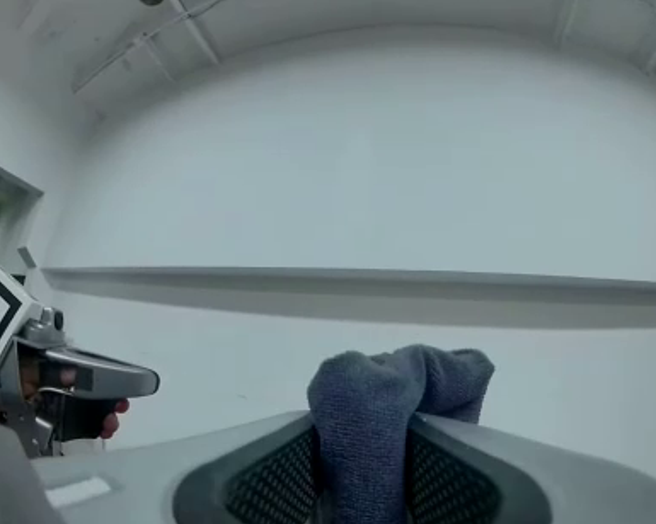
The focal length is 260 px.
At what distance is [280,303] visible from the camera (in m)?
1.06

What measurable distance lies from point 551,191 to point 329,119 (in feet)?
3.18

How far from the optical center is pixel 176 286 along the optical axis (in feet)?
4.17

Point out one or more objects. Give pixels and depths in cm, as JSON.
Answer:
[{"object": "dark blue cloth", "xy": [372, 468], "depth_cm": 7.5}]

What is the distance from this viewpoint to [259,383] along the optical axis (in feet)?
3.22

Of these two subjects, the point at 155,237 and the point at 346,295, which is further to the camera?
the point at 155,237

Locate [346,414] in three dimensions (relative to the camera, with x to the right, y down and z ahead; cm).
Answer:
(0.5, 5.4, 8.1)

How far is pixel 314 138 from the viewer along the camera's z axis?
1.10m

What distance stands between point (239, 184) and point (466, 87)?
113.4 centimetres

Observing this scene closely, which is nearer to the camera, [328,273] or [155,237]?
[328,273]

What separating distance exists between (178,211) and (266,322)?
2.339 ft

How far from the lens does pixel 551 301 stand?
0.74m

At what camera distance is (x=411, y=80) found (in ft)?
3.57

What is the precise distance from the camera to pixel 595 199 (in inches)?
26.09

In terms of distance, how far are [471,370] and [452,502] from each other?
0.06 m

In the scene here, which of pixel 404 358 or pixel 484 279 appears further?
pixel 484 279

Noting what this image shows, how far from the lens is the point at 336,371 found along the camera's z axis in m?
0.09

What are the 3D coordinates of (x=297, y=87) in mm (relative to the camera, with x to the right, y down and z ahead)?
(-186, -941, 1281)
